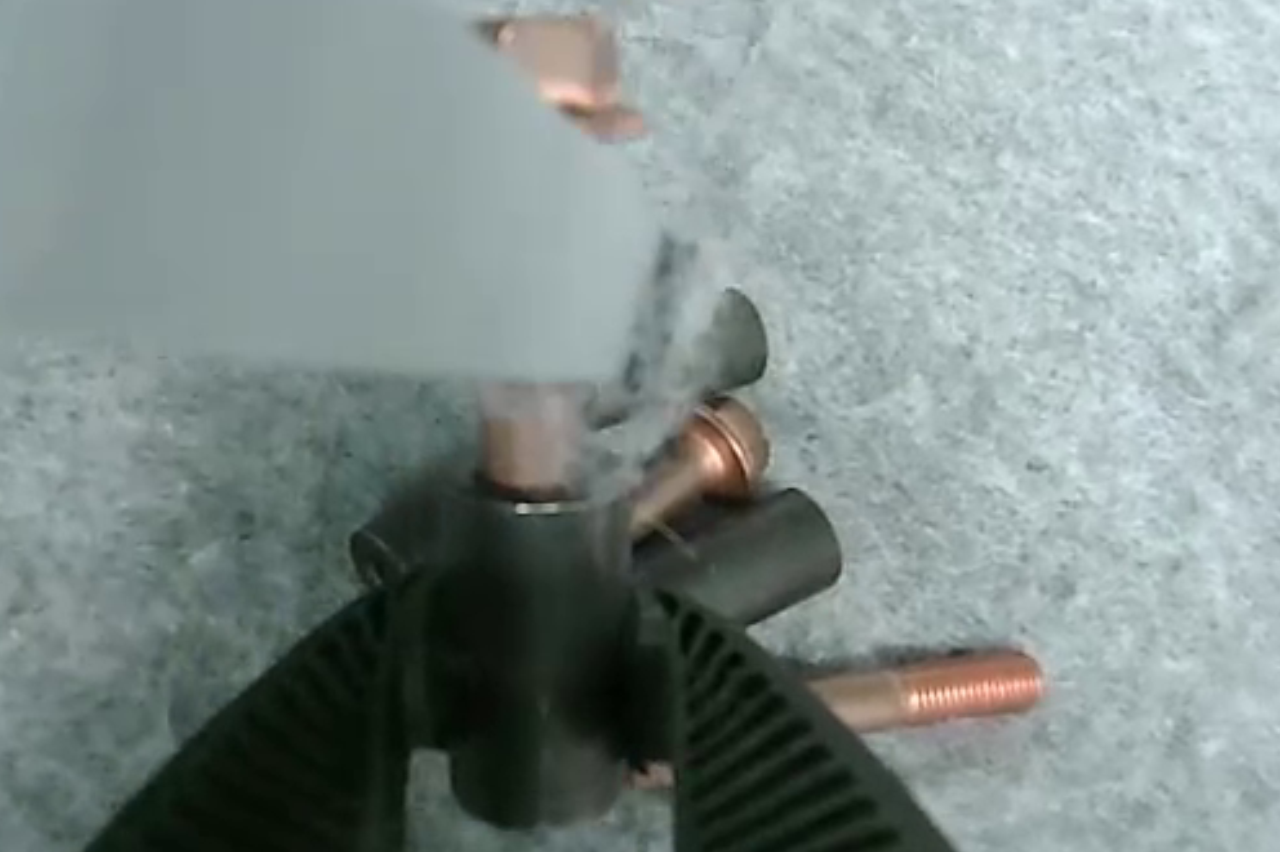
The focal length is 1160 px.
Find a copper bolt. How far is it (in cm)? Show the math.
Location: (721, 455)
Edges: (672, 459), (731, 500)
Size in the image = sqrt((731 - 672)^2 + (500 - 459)^2) = 72 px
Real size ≈ 1.2 cm
Depth = focal length * real size / size in the image = 1160 * 1.2 / 72 = 19.3 cm
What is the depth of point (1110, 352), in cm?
23.6
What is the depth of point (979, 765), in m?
0.179
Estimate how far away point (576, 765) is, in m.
0.114
